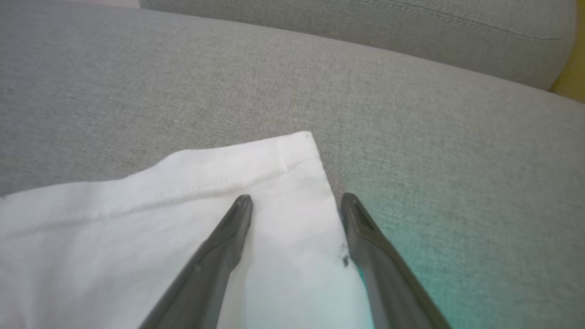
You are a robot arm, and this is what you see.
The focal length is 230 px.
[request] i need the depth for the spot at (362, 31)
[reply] 9.6 inches or so.
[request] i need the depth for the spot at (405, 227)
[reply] 3.9 inches or so.
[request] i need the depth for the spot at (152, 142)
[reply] 4.3 inches or so.
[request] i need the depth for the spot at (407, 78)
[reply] 5.6 inches or so.
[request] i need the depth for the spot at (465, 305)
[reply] 3.4 inches or so.
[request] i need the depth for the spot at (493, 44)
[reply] 8.9 inches or so.
